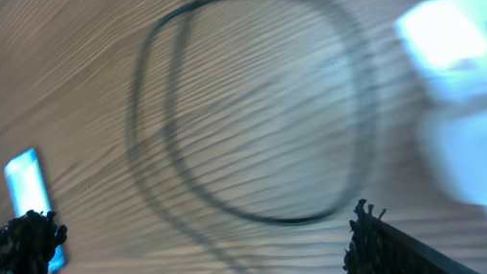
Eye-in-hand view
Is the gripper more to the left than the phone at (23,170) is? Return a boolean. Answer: false
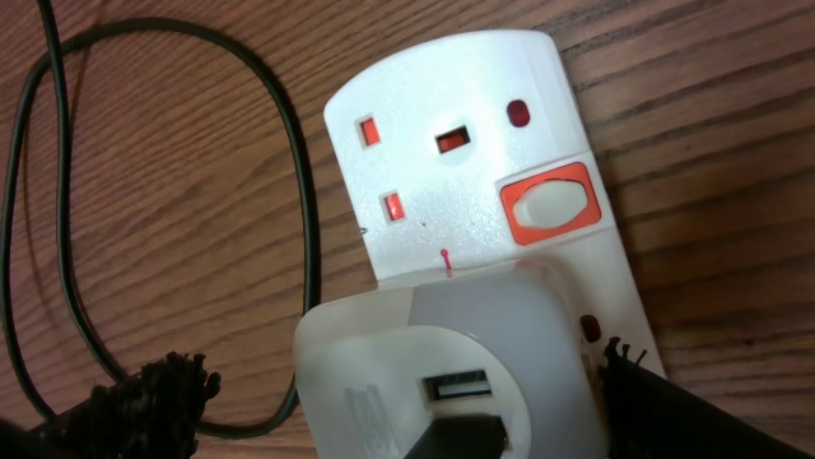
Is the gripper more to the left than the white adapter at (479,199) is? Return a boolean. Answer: true
